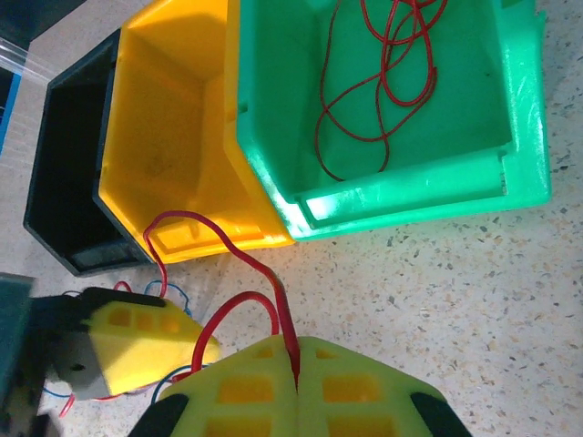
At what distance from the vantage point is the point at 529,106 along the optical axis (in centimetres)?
12.1

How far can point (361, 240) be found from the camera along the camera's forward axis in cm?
21.0

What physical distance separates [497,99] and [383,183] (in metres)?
0.081

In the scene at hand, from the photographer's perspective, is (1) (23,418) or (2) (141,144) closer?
(1) (23,418)

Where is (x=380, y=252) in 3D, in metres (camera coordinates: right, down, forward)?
(0.050, 0.017, 0.202)

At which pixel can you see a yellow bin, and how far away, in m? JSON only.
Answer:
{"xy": [173, 109], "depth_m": 0.289}

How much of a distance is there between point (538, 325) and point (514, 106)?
9.7 centimetres

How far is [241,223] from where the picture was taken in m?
0.213

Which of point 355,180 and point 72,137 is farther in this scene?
point 72,137

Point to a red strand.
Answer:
(241, 255)

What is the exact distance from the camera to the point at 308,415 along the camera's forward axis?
0.187 ft

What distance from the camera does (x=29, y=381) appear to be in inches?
5.52

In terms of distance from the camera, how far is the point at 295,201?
182mm

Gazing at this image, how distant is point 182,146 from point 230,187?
5.8cm

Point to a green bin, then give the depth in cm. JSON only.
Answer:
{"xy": [437, 182], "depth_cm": 15.4}

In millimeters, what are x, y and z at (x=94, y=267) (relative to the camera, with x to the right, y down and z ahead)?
(-172, 39, 307)

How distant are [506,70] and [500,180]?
4.4cm

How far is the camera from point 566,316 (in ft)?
0.493

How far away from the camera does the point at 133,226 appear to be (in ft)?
0.801

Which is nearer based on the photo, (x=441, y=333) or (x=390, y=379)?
(x=390, y=379)
